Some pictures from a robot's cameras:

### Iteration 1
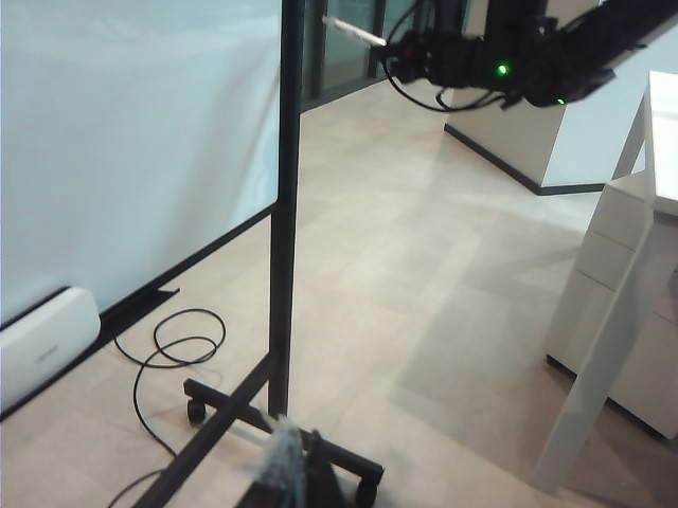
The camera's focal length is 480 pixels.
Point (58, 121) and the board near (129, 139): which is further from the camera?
The board near (129, 139).
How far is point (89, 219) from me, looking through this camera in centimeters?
Approx. 46.1 centimetres.
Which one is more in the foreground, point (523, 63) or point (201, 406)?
Point (523, 63).

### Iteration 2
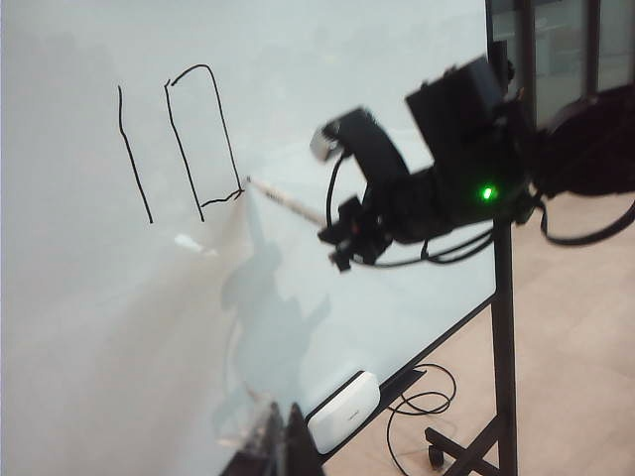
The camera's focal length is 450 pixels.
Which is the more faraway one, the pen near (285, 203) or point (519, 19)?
Point (519, 19).

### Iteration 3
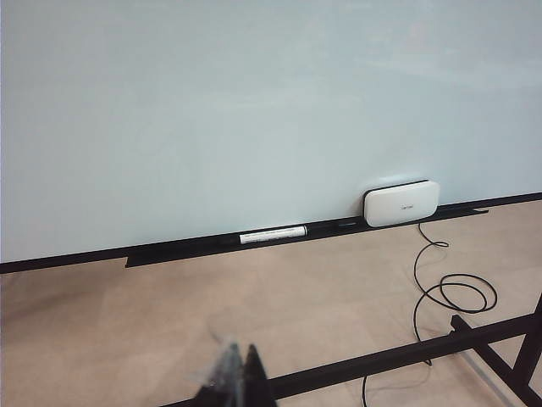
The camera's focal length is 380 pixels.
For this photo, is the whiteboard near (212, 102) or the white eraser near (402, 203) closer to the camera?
The whiteboard.
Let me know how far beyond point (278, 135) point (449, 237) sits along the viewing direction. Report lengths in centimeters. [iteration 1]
Approx. 140.6 centimetres.
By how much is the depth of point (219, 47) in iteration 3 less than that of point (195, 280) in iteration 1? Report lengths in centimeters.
125.4 centimetres.
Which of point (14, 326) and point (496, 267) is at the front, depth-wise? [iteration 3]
Point (14, 326).
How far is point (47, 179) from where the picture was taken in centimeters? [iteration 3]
Approx. 48.7 centimetres.
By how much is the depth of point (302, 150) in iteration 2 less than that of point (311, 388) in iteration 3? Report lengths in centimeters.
22.8 centimetres.
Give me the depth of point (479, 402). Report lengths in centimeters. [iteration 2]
Approx. 153.9 centimetres.
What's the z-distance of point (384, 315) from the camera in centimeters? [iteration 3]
Approx. 140.6 centimetres.
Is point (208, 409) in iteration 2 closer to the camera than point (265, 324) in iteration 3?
Yes.
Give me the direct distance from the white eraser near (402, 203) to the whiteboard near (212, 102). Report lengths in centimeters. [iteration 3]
Approx. 33.5 centimetres.
